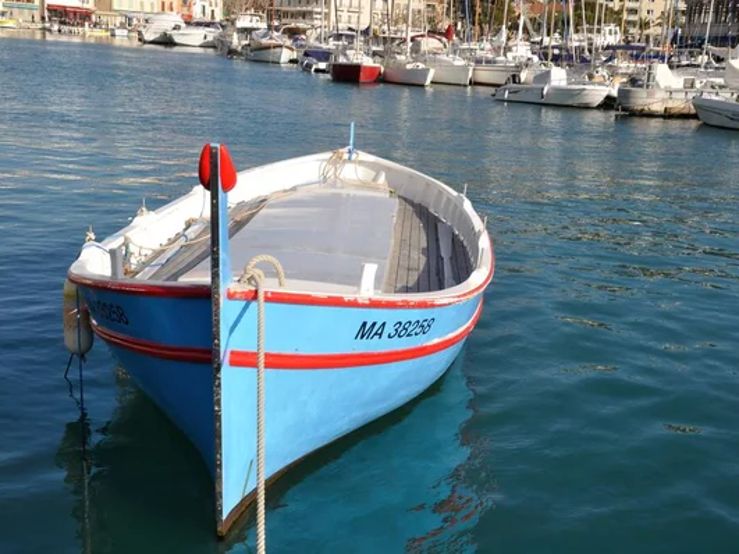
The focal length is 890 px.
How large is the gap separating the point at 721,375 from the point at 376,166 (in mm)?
7224

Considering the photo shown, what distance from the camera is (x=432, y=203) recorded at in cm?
1546

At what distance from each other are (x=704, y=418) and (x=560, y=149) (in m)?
27.8

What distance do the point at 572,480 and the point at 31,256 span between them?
11182 mm

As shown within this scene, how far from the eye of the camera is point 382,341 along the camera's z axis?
870cm

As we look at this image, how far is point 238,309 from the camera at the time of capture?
24.0 feet

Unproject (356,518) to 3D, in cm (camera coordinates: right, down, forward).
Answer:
(-12, 230, 849)

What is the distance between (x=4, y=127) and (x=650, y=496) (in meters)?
29.2

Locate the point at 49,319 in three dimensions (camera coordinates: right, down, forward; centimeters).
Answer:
(-475, 63, 1321)

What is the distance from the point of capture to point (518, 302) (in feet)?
49.6

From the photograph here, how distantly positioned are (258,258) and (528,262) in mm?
11153

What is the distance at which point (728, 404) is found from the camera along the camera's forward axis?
37.4 feet

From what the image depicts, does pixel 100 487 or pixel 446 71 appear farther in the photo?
pixel 446 71

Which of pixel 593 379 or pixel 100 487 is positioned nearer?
pixel 100 487

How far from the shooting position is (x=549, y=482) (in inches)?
368

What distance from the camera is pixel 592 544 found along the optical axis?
828cm

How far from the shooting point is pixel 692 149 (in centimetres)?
3884

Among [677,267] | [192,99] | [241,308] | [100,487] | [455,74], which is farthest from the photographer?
[455,74]

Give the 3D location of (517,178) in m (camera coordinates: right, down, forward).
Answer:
(4.80, -3.19, 29.07)

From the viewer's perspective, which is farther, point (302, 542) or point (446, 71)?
point (446, 71)

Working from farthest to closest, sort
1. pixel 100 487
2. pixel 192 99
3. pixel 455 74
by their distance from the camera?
pixel 455 74
pixel 192 99
pixel 100 487

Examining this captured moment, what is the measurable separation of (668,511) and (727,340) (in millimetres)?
5636

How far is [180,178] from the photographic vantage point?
2539 centimetres
